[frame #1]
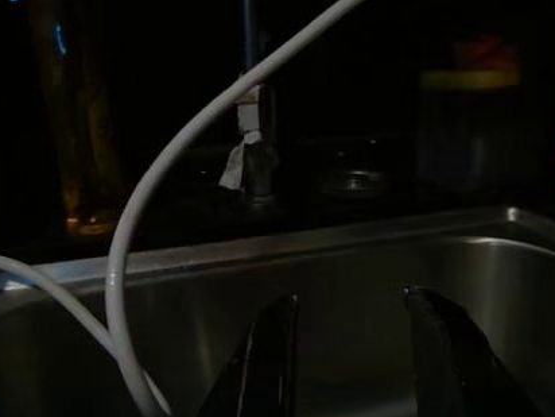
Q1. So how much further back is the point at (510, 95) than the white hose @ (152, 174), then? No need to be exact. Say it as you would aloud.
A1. Eighteen centimetres.

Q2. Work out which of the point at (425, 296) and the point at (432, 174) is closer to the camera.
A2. The point at (425, 296).

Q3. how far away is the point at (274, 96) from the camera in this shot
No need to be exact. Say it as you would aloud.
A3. Fifty centimetres.

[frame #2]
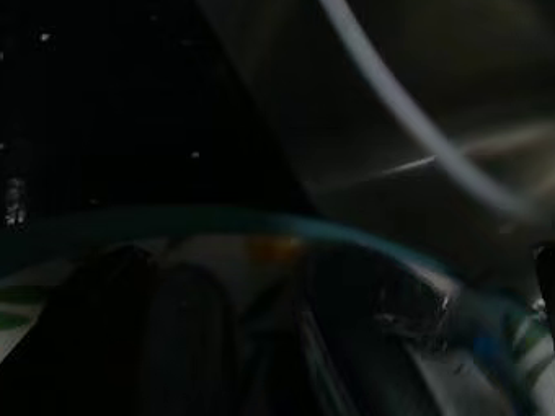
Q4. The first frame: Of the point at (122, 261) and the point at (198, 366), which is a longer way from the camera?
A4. The point at (198, 366).

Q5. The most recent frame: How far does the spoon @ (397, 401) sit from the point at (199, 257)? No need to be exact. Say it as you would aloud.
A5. Four centimetres.

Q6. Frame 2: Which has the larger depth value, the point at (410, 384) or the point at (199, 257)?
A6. The point at (199, 257).

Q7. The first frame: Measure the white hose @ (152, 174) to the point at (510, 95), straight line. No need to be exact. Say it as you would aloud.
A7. Thirty-eight centimetres.

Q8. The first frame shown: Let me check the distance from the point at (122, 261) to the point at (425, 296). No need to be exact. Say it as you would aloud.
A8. Twenty-six centimetres.

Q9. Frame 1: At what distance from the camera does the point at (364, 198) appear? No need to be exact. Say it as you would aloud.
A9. Fifty-five centimetres.

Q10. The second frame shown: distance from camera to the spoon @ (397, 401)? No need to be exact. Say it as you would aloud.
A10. Ten centimetres.

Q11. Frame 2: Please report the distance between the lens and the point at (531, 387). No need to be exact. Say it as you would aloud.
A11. Eleven centimetres.

